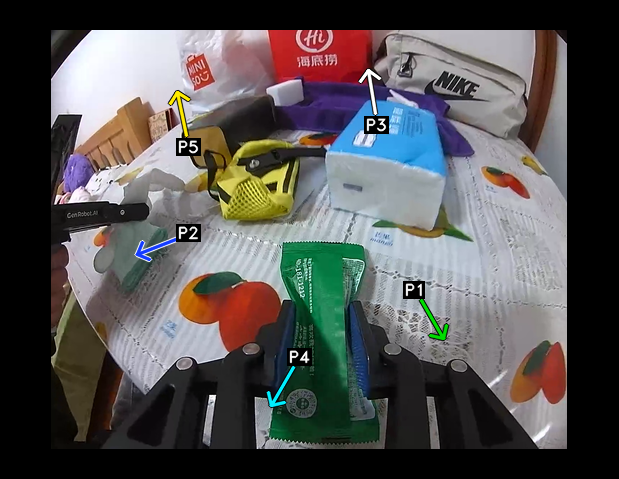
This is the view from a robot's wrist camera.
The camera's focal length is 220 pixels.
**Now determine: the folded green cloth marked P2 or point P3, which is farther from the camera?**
Point P3

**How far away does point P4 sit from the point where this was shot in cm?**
9.6 cm

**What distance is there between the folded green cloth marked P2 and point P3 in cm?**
54.7 cm

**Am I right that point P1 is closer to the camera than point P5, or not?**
Yes

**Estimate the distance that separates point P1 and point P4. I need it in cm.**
10.8 cm

